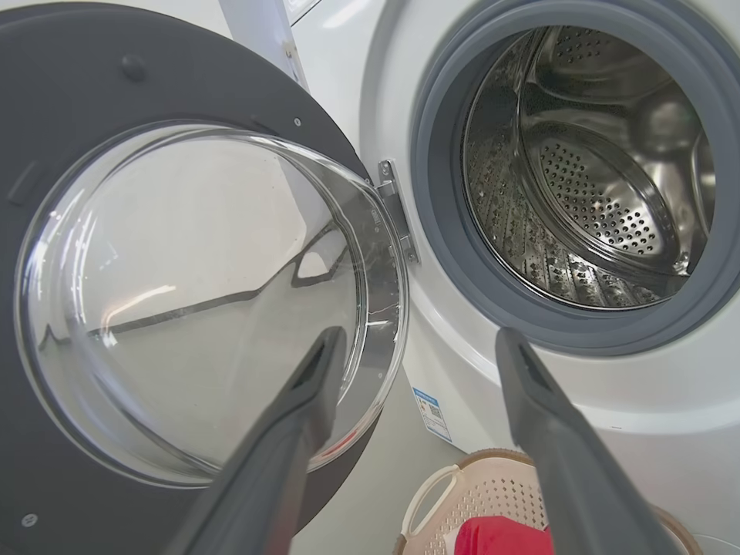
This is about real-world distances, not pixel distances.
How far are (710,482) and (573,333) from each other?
0.528 ft

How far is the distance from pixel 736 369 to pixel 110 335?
42.2 cm

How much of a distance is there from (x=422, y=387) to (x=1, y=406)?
0.497 m

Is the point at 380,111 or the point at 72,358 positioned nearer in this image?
the point at 72,358

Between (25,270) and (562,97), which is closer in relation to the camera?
(25,270)

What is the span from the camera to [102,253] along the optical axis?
236mm

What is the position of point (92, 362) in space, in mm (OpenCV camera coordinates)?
(-159, 49, 230)

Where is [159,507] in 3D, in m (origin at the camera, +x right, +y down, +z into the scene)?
(-0.131, 0.144, 0.244)

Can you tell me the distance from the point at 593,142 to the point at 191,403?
0.587 meters

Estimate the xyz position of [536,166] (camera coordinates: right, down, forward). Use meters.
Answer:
(0.271, -0.181, 0.592)

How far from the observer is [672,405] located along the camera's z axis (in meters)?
0.296

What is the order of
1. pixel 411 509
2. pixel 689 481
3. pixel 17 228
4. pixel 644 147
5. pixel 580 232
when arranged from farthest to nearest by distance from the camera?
pixel 580 232, pixel 644 147, pixel 411 509, pixel 689 481, pixel 17 228

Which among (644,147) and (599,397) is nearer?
(599,397)

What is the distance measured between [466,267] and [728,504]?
0.316 m

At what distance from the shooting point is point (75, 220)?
8.89 inches

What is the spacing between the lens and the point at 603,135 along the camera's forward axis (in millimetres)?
508

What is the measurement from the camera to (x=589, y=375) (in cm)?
35.8

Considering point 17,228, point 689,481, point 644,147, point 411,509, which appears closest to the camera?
point 17,228

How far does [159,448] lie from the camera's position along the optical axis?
0.248 meters

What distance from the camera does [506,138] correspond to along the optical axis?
0.581m

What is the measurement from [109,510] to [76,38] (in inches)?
10.71

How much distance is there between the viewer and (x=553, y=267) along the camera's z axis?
58.4 centimetres

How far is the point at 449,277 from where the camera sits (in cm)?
45.0
